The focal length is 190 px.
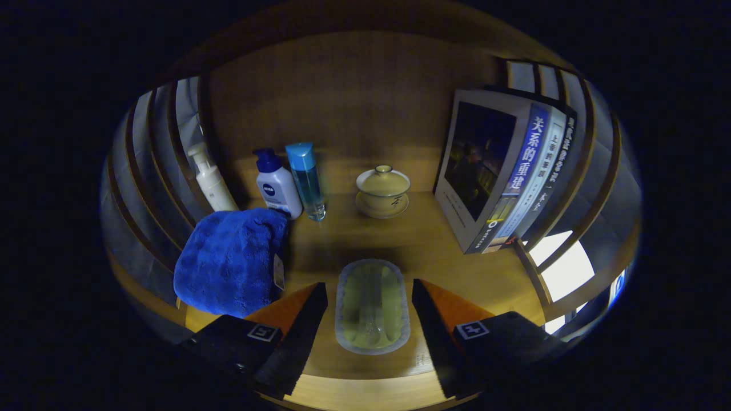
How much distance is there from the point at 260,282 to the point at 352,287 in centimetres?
9.6

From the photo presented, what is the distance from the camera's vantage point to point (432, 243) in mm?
263

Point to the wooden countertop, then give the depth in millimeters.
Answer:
(422, 240), 269 millimeters

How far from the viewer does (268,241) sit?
191mm

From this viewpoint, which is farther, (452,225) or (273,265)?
(452,225)

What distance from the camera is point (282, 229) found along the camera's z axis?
0.228m

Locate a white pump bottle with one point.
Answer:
(211, 178)

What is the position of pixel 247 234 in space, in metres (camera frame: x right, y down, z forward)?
(-0.140, 0.027, 0.178)

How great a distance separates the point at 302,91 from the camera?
21.2 cm

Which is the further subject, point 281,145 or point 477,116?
point 281,145

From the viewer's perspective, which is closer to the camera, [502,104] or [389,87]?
[502,104]

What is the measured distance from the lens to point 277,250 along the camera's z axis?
0.679ft

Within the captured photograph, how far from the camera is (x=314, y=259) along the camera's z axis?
0.794 ft

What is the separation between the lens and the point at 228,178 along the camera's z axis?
310 mm

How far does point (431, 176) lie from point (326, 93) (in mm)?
253

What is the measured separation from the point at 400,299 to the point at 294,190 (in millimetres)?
229

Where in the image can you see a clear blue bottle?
[307, 180]

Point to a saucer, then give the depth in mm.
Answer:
(362,205), 301 mm

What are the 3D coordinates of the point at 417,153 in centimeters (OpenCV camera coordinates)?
(8.1, -12.0, 30.7)

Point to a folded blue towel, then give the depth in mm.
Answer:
(232, 261), 163 mm

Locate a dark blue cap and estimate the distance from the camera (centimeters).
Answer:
(267,161), 22.3 centimeters

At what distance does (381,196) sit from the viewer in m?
0.258

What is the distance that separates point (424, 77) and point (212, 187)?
0.390 meters
